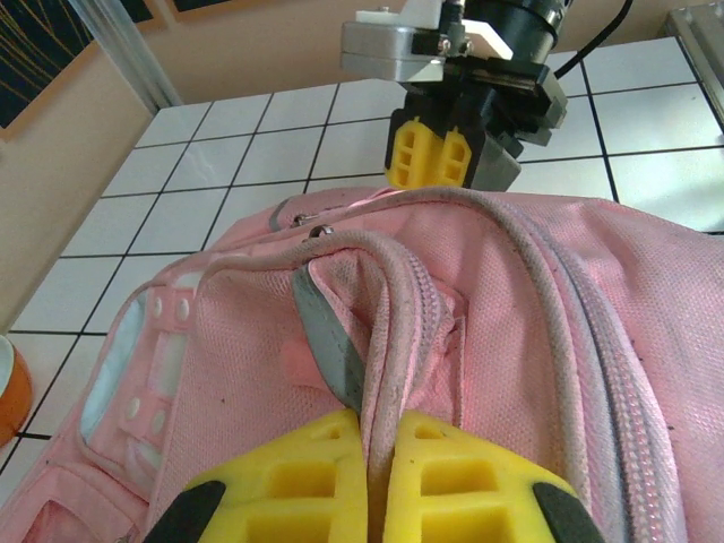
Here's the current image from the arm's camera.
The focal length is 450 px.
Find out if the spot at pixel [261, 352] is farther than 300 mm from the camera Nope.
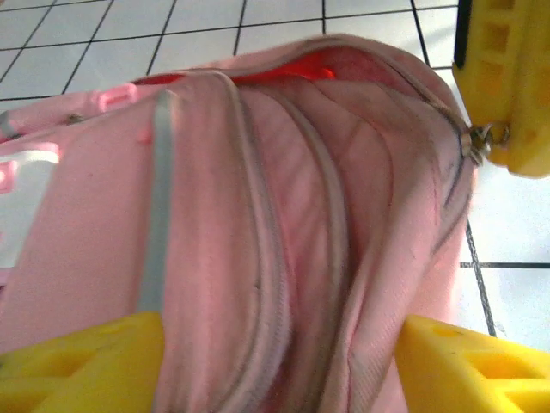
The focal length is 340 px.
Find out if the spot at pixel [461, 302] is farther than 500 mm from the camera Nope.
